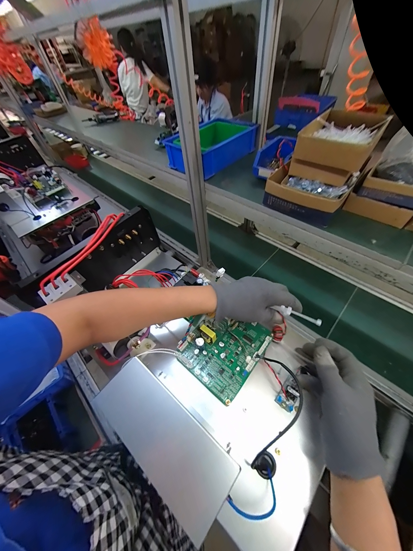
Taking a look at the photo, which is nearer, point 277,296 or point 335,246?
point 277,296

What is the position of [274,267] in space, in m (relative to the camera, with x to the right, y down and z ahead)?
(0.313, -0.037, 0.906)

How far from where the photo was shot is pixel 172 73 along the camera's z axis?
45.5 centimetres

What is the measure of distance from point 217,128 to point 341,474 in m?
1.02

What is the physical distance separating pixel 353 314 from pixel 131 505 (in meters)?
0.83

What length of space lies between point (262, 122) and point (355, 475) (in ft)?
3.03

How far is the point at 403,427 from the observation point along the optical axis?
1.793 feet

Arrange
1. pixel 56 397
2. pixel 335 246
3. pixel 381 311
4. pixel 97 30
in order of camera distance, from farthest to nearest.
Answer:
pixel 97 30 → pixel 381 311 → pixel 56 397 → pixel 335 246

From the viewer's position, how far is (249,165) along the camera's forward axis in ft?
2.25

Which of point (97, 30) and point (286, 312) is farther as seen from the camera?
point (97, 30)

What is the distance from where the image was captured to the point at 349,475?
212 millimetres

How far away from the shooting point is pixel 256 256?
3.141 ft

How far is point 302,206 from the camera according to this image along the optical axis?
0.46 m

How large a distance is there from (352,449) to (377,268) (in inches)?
14.09

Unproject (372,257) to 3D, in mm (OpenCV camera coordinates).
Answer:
(356, -38, 419)

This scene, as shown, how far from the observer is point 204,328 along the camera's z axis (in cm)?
35.2

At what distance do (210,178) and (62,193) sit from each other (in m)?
0.61

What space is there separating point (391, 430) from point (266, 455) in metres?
0.54

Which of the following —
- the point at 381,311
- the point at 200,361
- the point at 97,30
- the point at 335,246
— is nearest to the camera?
the point at 200,361

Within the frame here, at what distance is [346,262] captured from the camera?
1.510 feet

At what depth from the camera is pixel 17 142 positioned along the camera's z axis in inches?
33.94

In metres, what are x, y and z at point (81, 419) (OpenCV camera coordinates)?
(-0.372, 0.427, 0.584)

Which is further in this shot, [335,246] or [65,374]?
[65,374]
